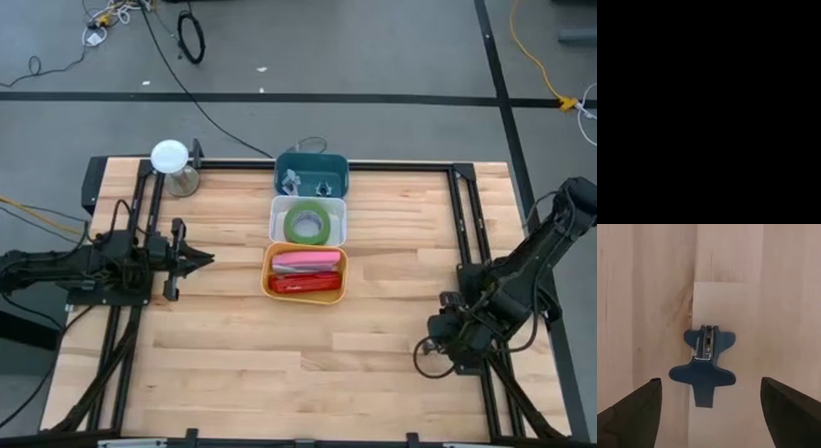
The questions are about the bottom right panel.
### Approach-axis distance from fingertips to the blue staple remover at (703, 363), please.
Approx. 11 millimeters.

